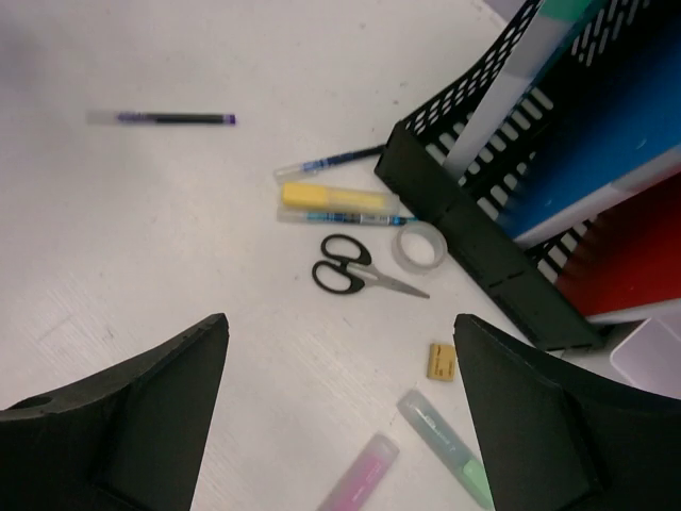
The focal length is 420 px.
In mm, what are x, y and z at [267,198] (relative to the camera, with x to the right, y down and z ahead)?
(-77, -59, 411)

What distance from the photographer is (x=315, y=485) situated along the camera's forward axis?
0.348 metres

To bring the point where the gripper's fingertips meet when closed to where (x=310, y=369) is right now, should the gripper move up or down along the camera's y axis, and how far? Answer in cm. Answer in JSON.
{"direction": "down", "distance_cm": 7.6}

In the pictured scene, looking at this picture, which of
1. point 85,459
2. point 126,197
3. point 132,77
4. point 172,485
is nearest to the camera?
point 85,459

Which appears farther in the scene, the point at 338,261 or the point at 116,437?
the point at 338,261

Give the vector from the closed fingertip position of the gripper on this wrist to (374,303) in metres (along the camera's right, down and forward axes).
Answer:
(0.029, 0.020, 0.251)

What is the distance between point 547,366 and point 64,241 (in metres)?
0.407

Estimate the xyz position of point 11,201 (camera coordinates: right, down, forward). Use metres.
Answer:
(-0.300, -0.051, 0.371)

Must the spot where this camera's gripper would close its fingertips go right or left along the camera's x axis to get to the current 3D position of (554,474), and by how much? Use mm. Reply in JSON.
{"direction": "right", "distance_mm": 42}

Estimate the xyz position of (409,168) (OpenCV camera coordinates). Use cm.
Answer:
(5.8, -8.2, 38.4)

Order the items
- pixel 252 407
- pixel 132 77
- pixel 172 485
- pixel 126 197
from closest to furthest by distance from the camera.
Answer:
1. pixel 172 485
2. pixel 252 407
3. pixel 126 197
4. pixel 132 77

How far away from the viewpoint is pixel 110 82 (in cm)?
41.9

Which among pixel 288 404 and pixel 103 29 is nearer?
pixel 288 404

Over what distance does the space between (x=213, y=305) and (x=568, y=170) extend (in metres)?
0.320

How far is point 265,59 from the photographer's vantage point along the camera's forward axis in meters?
0.456

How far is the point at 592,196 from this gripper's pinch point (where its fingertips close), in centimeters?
20.7

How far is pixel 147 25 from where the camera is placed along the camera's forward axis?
0.444 meters

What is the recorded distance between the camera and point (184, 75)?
0.434m

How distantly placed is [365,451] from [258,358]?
124 mm

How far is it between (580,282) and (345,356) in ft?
0.749

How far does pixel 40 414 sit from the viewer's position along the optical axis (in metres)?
0.063

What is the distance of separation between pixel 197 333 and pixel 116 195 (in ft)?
1.073

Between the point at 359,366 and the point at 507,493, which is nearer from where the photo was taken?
the point at 507,493

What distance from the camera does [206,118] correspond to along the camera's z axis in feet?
1.377

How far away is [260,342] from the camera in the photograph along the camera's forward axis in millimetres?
373

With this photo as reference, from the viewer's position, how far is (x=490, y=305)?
0.419 m
